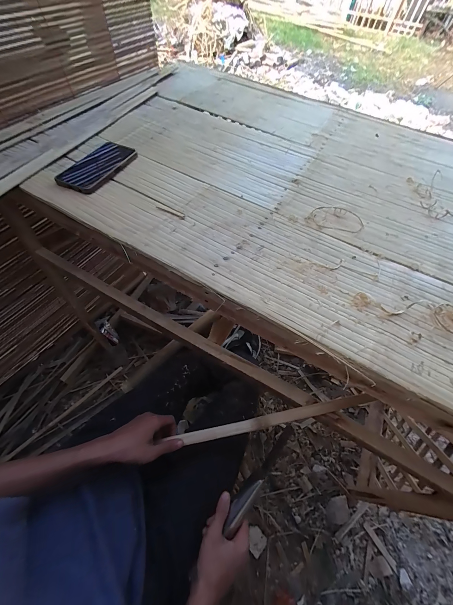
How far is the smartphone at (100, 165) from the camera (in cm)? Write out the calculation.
Edge pixels: (68, 188), (130, 147)
Actual size parallel to the image plane ≈ 15.0 cm
Size in pixels = √((130 - 68)² + (188 - 147)²) = 74 px
Focal length ≈ 250 px
Depth = focal length × actual size / size in pixels = 250 × 15.0 / 74 = 50.7 cm
